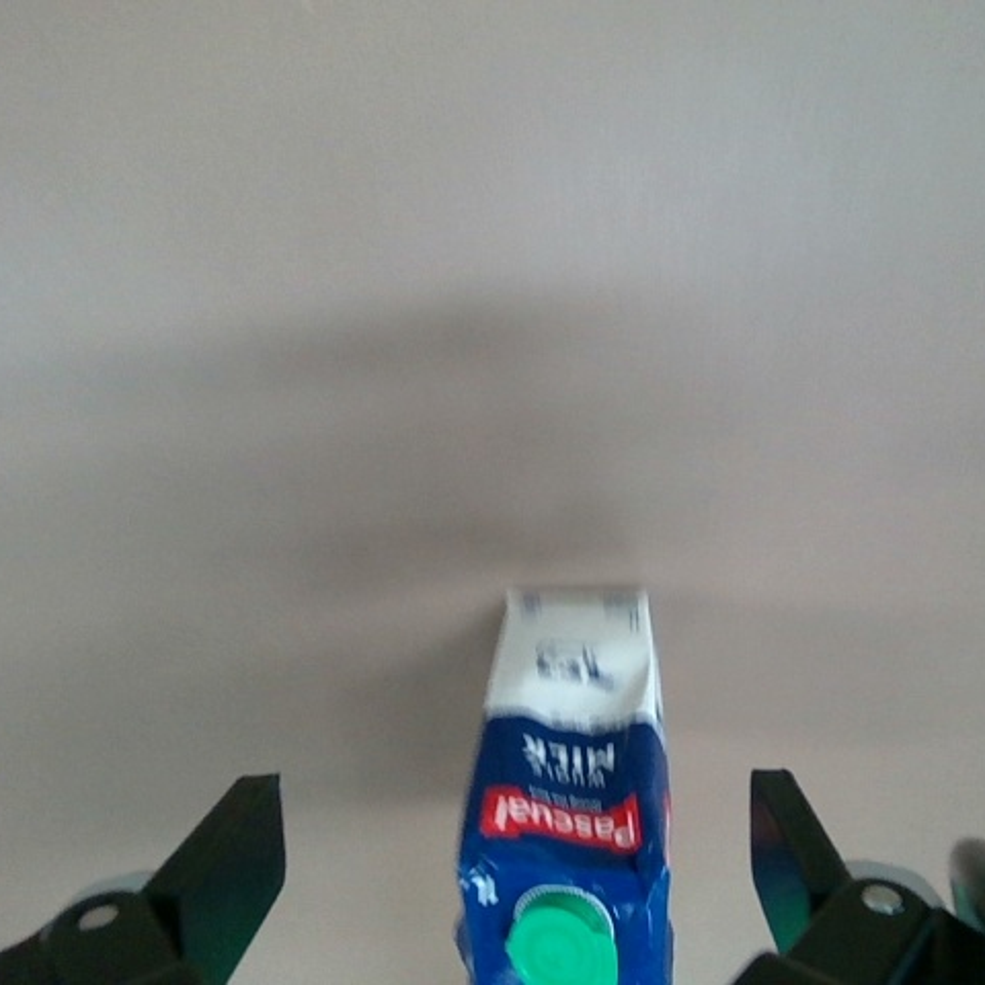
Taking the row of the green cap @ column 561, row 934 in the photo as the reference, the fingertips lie above it.
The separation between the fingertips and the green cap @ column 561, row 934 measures 11.4 cm.
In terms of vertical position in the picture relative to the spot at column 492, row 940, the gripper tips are further up.
